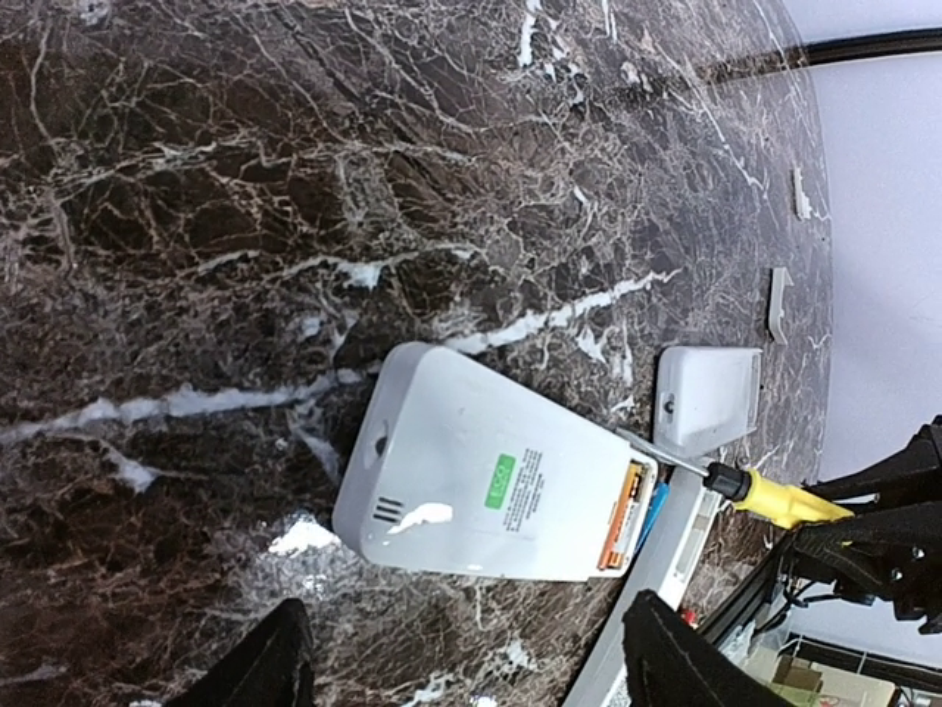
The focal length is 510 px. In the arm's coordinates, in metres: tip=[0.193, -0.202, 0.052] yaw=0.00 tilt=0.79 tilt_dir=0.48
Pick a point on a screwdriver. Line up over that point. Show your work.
Screwdriver: at (786, 507)
Spot straight below the gripper: (394, 576)
Error right in the picture ≈ 0.168 m
Error up in the picture ≈ -0.024 m (as if seen from straight overhead; perspective puts the point's pixel above the landing spot)
Picture right, in the arm's axes = (cos(yaw), sin(yaw)) = (cos(0.00), sin(0.00)) = (1.000, 0.000)
Picture up, in the arm's axes = (-sin(yaw), cos(yaw)) = (0.000, 1.000)
Move = error right × picture right + error up × picture up = 0.168 × (1.000, 0.000) + (-0.024) × (0.000, 1.000) = (0.168, -0.024) m
Goal = tip + move = (0.193, -0.202) + (0.168, -0.024) = (0.361, -0.226) m
Distance to move = √(0.168² + (-0.024)²) = 0.170 m
Lined up to begin with (within 0.02 m)? 0.170 ≥ 0.02, so no
